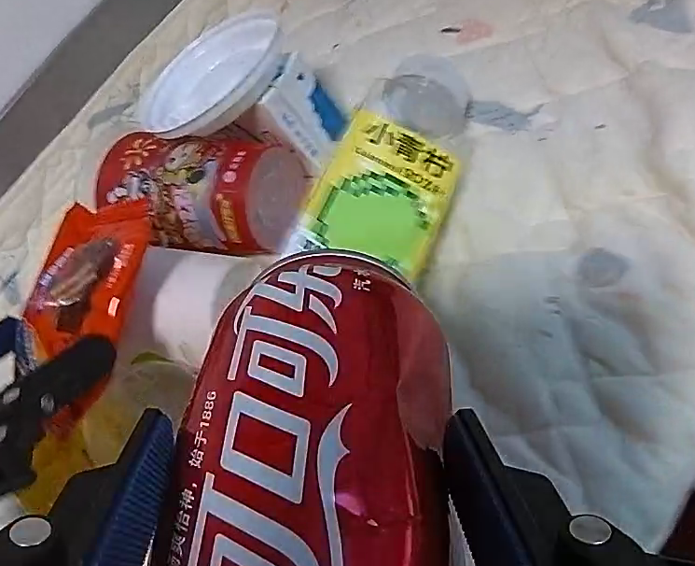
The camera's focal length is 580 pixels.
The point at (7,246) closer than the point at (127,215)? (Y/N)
N

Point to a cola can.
(316,482)

